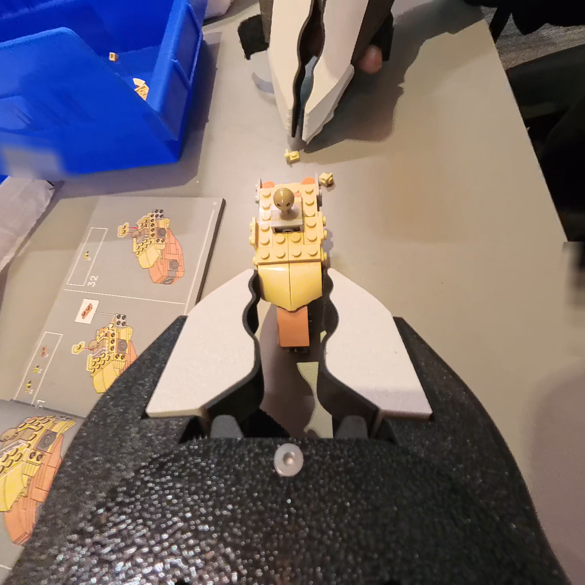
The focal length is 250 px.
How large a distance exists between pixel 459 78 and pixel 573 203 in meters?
0.137

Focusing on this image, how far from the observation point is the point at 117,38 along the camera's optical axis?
0.954ft

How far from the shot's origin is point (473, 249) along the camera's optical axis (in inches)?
6.42

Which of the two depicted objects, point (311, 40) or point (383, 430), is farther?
point (311, 40)

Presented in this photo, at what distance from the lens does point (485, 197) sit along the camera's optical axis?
0.173m

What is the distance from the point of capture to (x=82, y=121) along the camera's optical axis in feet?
0.615

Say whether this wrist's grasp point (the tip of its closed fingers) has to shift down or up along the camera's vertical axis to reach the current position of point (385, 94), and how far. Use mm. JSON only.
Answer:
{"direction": "up", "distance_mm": 164}

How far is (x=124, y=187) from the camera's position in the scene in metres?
0.236

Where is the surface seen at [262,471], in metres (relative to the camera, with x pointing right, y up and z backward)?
(-0.006, -0.034, -0.047)

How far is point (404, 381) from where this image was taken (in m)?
0.069

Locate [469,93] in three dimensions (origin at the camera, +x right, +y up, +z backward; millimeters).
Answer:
(146, 163, -202)

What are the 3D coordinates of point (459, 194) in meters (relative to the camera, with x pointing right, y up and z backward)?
(0.120, 0.070, -0.176)

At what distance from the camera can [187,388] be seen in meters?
0.066

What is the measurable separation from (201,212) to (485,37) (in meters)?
0.294

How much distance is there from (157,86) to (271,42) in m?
0.093

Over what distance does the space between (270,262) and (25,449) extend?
169 millimetres

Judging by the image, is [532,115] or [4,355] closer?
[4,355]

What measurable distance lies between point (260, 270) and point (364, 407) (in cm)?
8.2

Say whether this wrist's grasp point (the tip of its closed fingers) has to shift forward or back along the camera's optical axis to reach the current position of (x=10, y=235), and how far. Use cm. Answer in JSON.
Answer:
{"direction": "forward", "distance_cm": 8.4}

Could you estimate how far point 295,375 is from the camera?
0.157 meters

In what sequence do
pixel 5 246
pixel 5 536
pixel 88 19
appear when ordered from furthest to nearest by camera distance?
1. pixel 88 19
2. pixel 5 246
3. pixel 5 536

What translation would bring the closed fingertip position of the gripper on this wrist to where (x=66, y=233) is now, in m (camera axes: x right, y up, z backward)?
(-0.211, 0.044, -0.087)

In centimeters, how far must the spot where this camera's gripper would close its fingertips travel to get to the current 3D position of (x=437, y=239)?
10.7

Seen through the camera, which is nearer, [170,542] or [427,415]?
[170,542]

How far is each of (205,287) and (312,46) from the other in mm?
210

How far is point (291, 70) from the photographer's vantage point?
177 mm

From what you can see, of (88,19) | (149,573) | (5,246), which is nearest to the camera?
(149,573)
